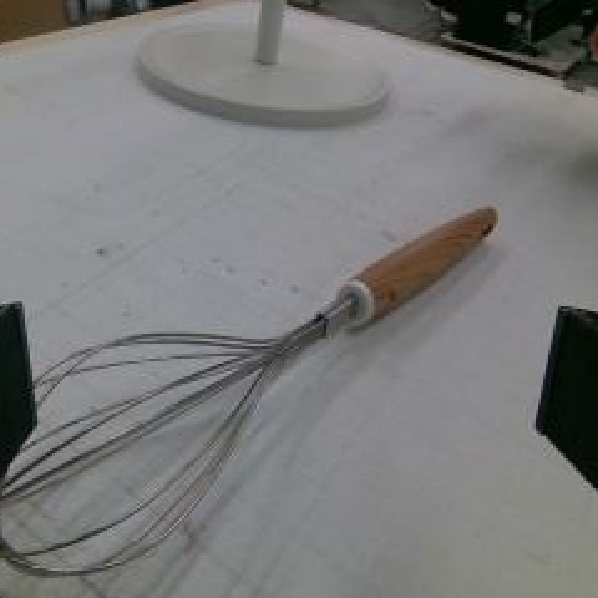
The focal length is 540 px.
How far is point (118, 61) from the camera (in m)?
0.449
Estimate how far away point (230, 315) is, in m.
0.225
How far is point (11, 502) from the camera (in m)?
0.154
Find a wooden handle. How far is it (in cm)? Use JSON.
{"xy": [417, 265], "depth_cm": 23.4}
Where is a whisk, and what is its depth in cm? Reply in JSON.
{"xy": [208, 397], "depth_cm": 19.2}
